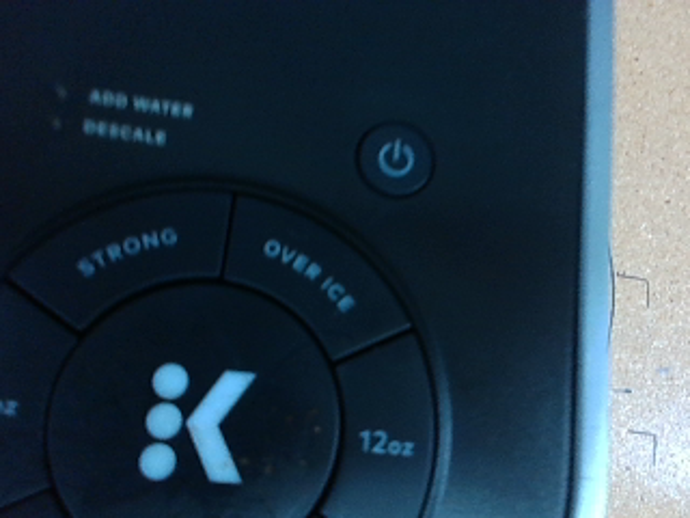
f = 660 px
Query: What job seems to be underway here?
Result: The camera is close to a coffee maker's controls, perhaps to press a button, but no action is visible yet.
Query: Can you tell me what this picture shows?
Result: It is a close-up of the dark control panel of a coffee maker, with labelled buttons around a large round one, beside a speckled tan surface.
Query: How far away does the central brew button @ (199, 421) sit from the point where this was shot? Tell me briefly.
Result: Maybe 90 millimetres.
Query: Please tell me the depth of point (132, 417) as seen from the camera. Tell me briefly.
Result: Maybe 89 millimetres.
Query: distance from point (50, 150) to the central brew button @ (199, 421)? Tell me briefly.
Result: Around 44 millimetres.
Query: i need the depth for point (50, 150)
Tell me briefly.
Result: Roughly 96 millimetres.
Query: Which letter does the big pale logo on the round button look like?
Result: K
